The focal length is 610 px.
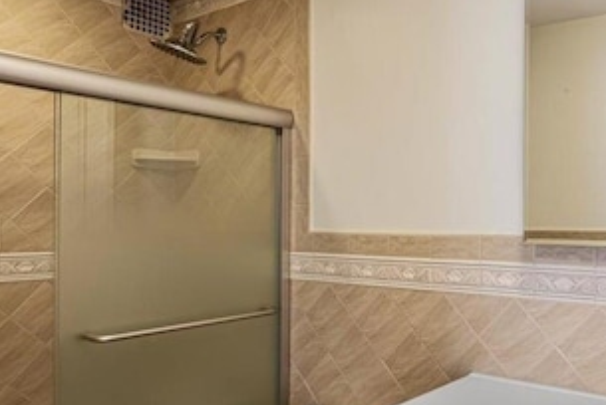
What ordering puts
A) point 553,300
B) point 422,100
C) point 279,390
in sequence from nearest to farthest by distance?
point 553,300 → point 422,100 → point 279,390

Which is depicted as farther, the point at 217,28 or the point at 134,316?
the point at 217,28

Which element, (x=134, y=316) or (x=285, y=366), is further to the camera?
(x=285, y=366)

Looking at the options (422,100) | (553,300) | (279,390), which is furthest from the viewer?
(279,390)

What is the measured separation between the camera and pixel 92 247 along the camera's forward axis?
5.99ft

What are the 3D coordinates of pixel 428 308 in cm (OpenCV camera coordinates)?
(39, 33, 188)

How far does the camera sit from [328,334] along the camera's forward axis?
2212 millimetres

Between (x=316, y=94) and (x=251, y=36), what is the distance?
449 millimetres

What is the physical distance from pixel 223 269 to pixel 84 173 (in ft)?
1.85

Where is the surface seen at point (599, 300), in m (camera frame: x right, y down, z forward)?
(0.76, 0.26, 1.48)

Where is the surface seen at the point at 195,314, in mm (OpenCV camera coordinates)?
(-323, 355, 2081)

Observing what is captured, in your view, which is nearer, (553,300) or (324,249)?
(553,300)

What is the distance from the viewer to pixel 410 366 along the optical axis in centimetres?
193

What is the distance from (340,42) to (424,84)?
429 mm

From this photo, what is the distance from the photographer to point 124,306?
1899 millimetres

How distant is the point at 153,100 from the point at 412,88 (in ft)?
2.55

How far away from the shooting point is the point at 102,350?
1853 mm

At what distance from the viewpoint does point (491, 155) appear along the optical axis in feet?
5.65

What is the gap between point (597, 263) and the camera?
1486 mm

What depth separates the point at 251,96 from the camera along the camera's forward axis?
2.56 meters

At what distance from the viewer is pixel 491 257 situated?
1718 mm

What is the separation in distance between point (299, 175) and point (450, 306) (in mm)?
805

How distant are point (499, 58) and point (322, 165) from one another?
0.80 meters
